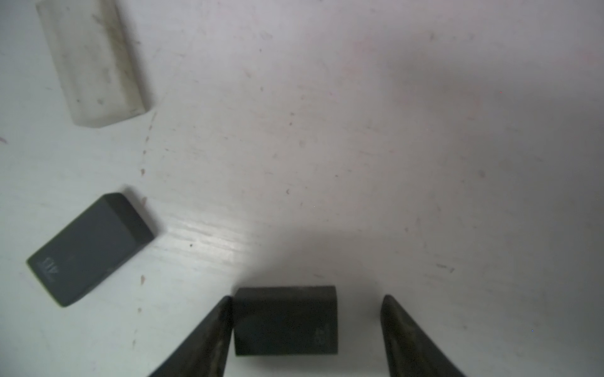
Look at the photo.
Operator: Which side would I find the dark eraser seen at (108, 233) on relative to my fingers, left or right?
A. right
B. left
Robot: B
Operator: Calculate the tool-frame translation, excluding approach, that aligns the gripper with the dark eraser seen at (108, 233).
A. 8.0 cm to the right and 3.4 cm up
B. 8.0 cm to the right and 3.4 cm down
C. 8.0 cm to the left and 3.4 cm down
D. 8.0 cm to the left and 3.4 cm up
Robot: D
